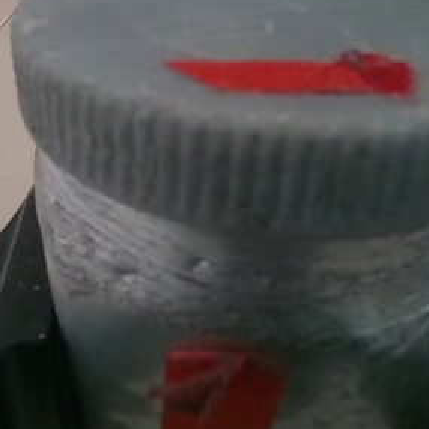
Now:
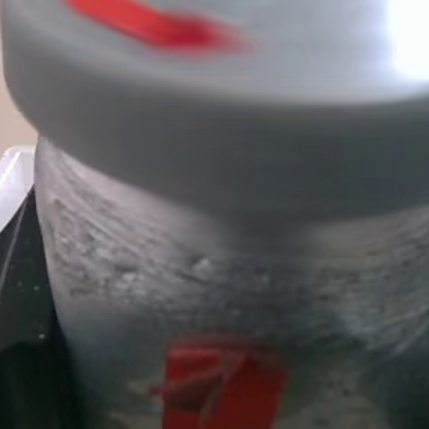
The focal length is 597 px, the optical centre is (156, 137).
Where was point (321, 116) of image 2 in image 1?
moved
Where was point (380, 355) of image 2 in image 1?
on the gripper
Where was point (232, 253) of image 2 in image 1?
moved
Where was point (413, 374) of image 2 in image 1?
on the gripper
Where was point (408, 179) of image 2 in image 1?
on the gripper
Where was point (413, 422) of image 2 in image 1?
on the gripper
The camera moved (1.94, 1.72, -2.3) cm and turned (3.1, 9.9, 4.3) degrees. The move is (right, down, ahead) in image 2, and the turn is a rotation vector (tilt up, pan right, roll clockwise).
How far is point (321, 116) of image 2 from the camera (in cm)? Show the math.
Same point in image 1: it moved, so can't triangulate
Estimated depth ≈ 5.1 cm
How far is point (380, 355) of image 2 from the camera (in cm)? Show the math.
Same point in image 1: it moves with the camera, so can't triangulate
Estimated depth ≈ 5.8 cm
